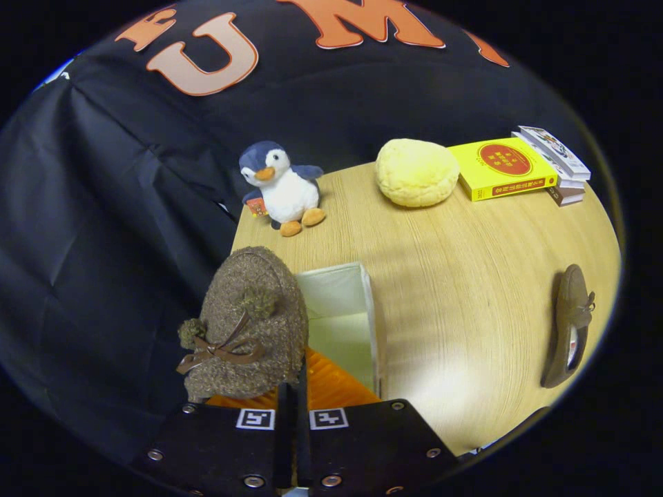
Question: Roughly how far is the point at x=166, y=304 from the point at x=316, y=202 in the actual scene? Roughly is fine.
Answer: roughly 25 in

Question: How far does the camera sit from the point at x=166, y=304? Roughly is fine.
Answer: Roughly 24 in from the viewpoint.

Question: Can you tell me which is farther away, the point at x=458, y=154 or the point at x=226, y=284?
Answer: My answer is the point at x=458, y=154.

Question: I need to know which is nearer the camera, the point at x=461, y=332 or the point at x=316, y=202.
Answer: The point at x=461, y=332.

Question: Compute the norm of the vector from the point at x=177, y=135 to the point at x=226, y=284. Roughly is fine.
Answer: I'd say 29 in.

